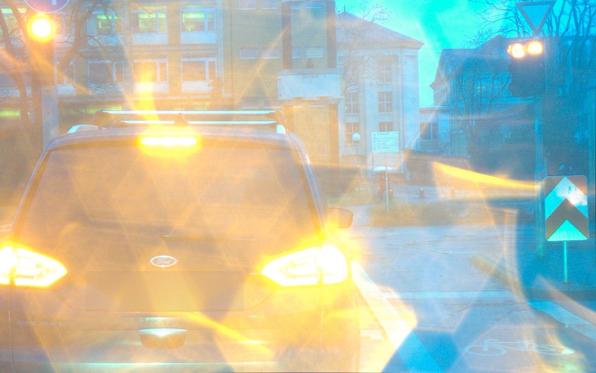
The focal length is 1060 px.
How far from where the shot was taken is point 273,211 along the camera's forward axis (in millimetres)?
4795

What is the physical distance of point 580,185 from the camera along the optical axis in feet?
40.6

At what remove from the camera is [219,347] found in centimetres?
468

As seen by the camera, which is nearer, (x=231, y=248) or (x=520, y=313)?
(x=231, y=248)

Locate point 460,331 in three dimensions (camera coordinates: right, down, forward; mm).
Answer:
(1944, 1745, 12559)

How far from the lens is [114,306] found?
4.72 meters

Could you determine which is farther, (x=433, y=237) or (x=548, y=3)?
(x=548, y=3)

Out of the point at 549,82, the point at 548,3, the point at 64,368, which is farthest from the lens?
the point at 548,3

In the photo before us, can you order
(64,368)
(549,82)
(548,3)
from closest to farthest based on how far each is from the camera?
(64,368) < (549,82) < (548,3)

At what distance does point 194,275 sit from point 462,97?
841 centimetres

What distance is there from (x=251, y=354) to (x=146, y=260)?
0.63m

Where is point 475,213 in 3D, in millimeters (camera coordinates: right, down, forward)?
(2141, 359, 12670)

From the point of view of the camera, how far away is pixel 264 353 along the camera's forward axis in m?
4.74

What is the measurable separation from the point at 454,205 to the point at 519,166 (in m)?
0.88

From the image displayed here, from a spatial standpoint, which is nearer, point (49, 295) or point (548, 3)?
point (49, 295)

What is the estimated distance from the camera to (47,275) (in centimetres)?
478

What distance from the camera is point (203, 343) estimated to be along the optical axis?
15.5 feet

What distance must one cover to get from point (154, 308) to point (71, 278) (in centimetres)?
41

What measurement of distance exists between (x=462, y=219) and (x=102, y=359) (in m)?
8.41

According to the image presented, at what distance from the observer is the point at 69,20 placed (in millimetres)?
12638

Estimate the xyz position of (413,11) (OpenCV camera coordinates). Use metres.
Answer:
(1.73, -2.51, 15.67)

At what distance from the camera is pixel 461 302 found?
41.3 feet

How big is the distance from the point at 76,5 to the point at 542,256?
6219 millimetres
